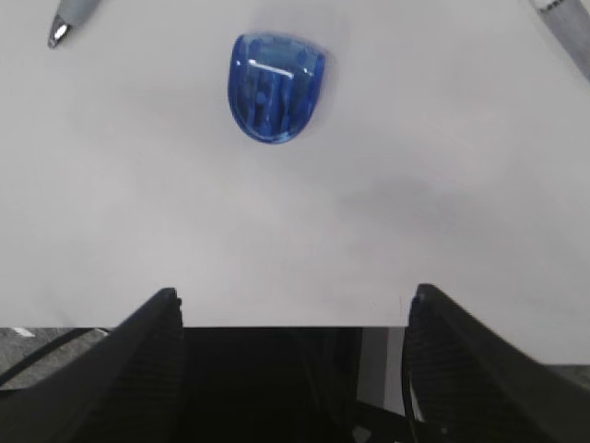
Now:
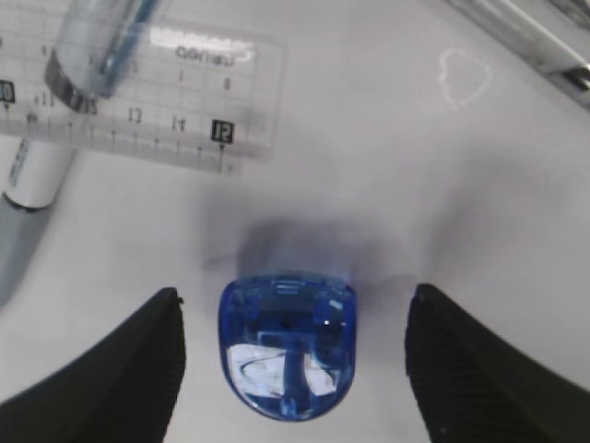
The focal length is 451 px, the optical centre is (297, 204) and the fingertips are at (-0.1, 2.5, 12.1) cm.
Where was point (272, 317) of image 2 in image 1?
[267, 55]
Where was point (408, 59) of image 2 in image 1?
out of view
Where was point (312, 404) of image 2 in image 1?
[282, 130]
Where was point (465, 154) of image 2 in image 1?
out of view
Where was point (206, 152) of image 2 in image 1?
out of view
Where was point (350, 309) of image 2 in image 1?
[320, 65]
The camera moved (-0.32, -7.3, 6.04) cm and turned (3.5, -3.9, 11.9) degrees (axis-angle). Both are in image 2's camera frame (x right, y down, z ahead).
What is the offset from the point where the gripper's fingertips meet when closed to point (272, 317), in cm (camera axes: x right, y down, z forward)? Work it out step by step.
Match in image 1: (267, 55)
Lens distortion: small
Corrected for the turn = (267, 55) rotated by (-3.5, 3.9, -11.9) degrees = (271, 91)
Disparity in y = 91 - 317 = -226 px
Pixels from centre = 91 - 204 = -113 px
Depth = (focal length × move down - pixels from centre × move ahead) / disparity = (451 × (-7.3) - (-113) × 6.04) / (-226) = (-3292.3 - (-682.52)) / (-226) = -2609.78 / (-226) = 11.5 cm
Right of the camera = (x - centre x) × depth / focal length = (272 - 297) × 11.5 / 451 = -0.6 cm
Down from the camera = (y - centre y) × depth / focal length = (317 - 204) × 11.5 / 451 = 2.9 cm
Offset = (right, down, depth) - fingertips = (-0.6, 2.9, 11.5) - (-0.1, 2.5, 12.1) = (-0.5, 0.4, -0.6) cm
Would closing now pinch that exact spot? yes
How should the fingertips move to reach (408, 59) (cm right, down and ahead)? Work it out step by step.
Match in image 1: out of view, so can't triangulate
Estimated depth ≈ 10.3 cm
Right of the camera = (x - centre x) × depth / focal length = (408 - 297) × 10.3 / 451 = 2.5 cm
Down from the camera = (y - centre y) × depth / focal length = (59 - 204) × 10.3 / 451 = -3.3 cm
Offset = (right, down, depth) - fingertips = (2.5, -3.3, 10.3) - (-0.1, 2.5, 12.1) = (2.6, -5.8, -1.8) cm
Would closing now pinch that exact spot? no
